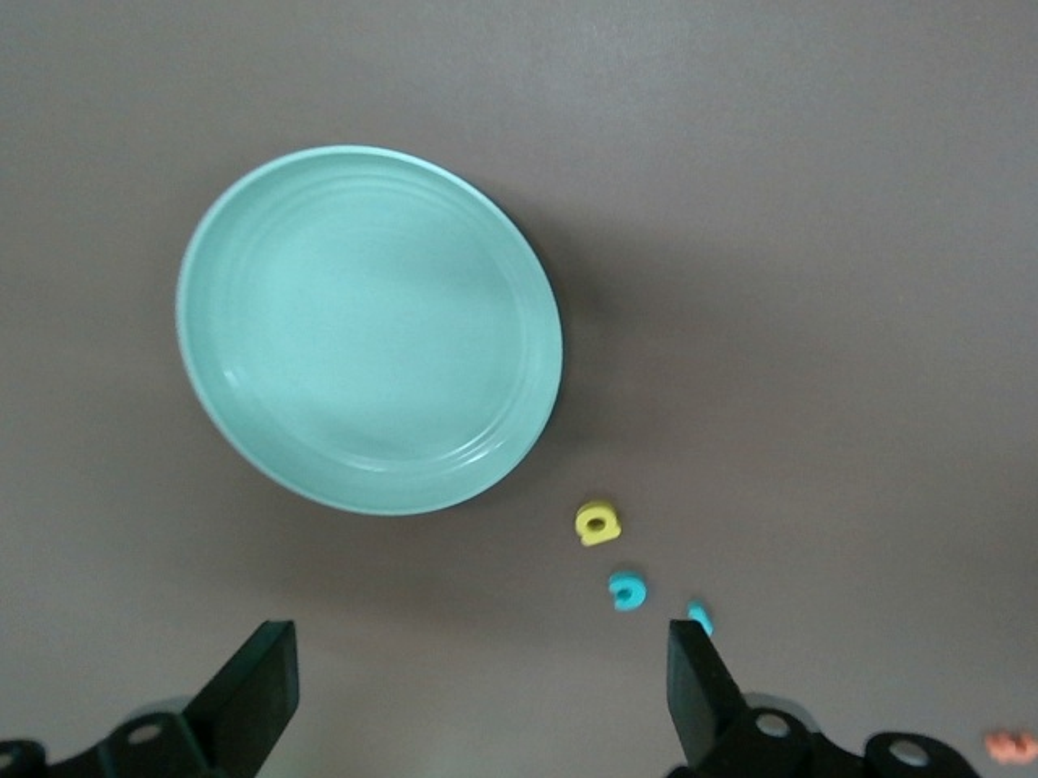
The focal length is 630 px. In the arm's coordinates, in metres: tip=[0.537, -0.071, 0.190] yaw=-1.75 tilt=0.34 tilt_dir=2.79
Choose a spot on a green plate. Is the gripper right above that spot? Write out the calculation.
Green plate: pixel (368, 331)
Where the gripper would land: (524, 364)
Error right in the picture ≈ -0.084 m
Error up in the picture ≈ 0.016 m
Picture right, in the arm's axes = (cos(yaw), sin(yaw)) = (cos(-1.75), sin(-1.75)) = (-0.178, -0.984)
Picture up, in the arm's axes = (-sin(yaw), cos(yaw)) = (0.984, -0.178)
Move = error right * picture right + error up * picture up = -0.084 * (-0.178, -0.984) + 0.016 * (0.984, -0.178) = (0.031, 0.080) m
Goal = tip + move = (0.537, -0.071) + (0.031, 0.080) = (0.568, 0.009) m
Distance to move = sqrt(0.031^2 + 0.080^2) = 0.086 m
Lined up (within 0.02 m)? 0.086 >= 0.02, so no
